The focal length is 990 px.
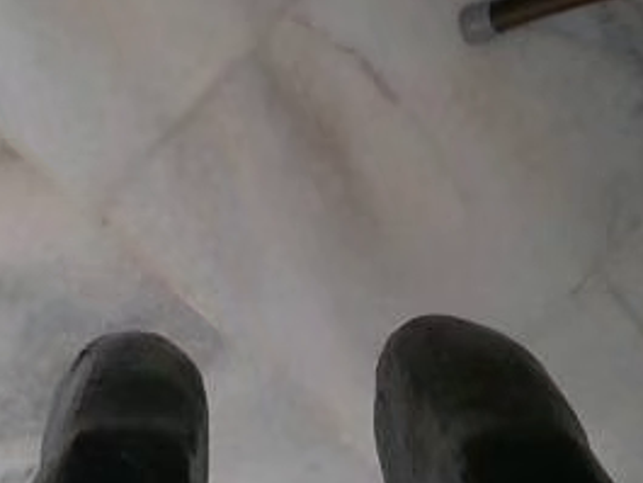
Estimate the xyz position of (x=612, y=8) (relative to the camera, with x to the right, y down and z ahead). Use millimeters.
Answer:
(197, -157, 709)

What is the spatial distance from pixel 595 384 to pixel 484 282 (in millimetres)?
98

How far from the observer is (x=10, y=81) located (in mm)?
728

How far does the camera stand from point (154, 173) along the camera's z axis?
70.5 centimetres

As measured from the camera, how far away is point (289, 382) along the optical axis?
67.0 centimetres

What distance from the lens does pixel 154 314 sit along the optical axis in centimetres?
68.5

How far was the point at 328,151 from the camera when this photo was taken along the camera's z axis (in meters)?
0.701

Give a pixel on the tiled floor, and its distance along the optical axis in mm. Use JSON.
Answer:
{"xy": [292, 69], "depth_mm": 715}

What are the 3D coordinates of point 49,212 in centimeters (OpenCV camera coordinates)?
(-19.7, -2.1, 70.5)

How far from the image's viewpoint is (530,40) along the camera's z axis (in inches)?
27.86

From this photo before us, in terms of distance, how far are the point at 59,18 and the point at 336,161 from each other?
0.235 meters

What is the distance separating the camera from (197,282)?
0.687 m

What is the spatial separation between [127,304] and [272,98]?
17.9 centimetres

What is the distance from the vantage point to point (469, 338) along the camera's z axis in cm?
9.6

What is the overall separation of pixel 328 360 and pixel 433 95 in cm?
19.7
